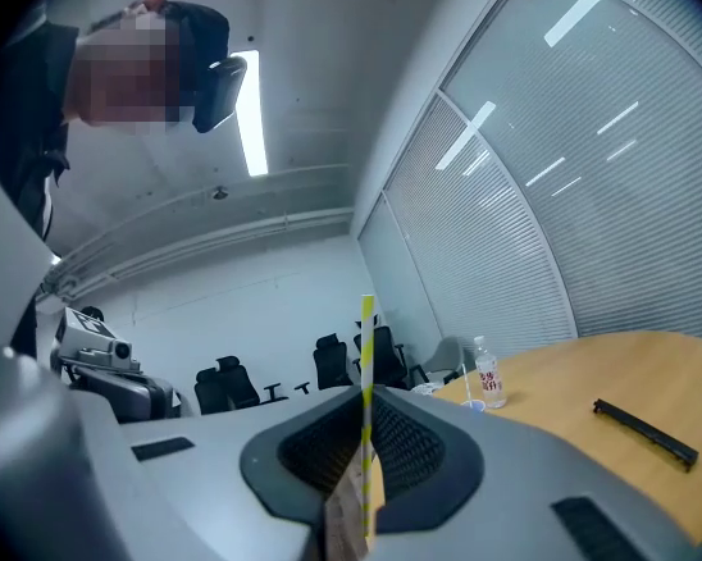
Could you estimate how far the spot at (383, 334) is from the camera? 2.61 m
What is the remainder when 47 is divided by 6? The remainder is 5.
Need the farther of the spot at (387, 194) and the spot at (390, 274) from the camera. The spot at (390, 274)
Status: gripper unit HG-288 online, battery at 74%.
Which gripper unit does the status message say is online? HG-288
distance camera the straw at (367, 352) 0.10 m
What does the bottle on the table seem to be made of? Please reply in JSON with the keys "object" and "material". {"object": "bottle", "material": "clear plastic"}
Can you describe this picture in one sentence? A low, wide-angle view of an office room shows a gripper holding a yellow-and-white striped stick-like object, with a wooden-topped table, office chairs, glass partitions and a person leaning in from the upper left.
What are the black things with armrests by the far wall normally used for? Sitting on
